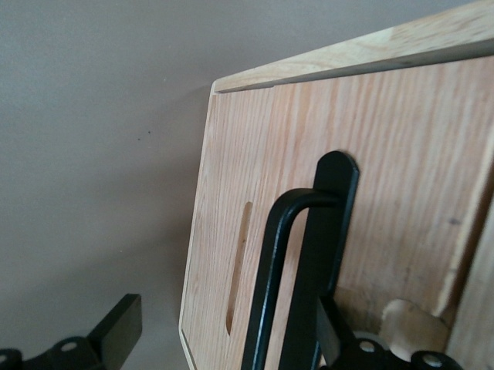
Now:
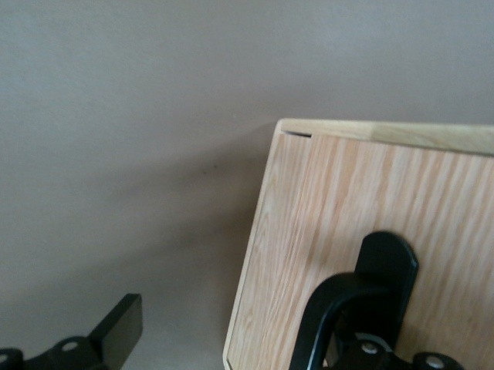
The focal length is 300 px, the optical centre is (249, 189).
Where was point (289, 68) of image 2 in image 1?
[219, 28]
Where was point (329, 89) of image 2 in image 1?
[265, 50]
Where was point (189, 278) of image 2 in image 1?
[134, 249]
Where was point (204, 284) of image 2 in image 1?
[152, 255]
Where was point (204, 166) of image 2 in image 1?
[137, 132]
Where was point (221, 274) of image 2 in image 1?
[168, 243]
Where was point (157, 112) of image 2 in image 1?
[79, 76]
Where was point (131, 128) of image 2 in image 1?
[52, 93]
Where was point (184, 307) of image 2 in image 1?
[132, 279]
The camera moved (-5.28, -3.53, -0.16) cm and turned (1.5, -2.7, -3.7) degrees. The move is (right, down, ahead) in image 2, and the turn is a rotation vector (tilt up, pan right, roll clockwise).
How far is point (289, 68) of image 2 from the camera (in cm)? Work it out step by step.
In image 1: (219, 28)
Lens distortion: small
With the camera's turn undone = (219, 28) rotated by (-1.5, 2.7, 3.7) degrees = (244, 37)
Disparity in x = 244 − 289 = -45 px
Pixels from centre = 244 − 249 = -5 px
Depth = (focal length × move right − pixels from centre × move ahead) / disparity = (300 × (-5.28) − (-5) × (-0.16)) / (-45) = (-1584 − 0.8) / (-45) = -1584.8 / (-45) = 35.2 cm
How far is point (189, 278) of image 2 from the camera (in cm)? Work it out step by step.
In image 1: (134, 249)
Lens distortion: small
With the camera's turn undone = (134, 249) rotated by (-1.5, 2.7, 3.7) degrees = (146, 249)
Disparity in x = 146 − 189 = -43 px
Pixels from centre = 146 − 249 = -103 px
Depth = (focal length × move right − pixels from centre × move ahead) / disparity = (300 × (-5.28) − (-103) × (-0.16)) / (-43) = (-1584 − 16.48) / (-43) = -1600.48 / (-43) = 37.2 cm
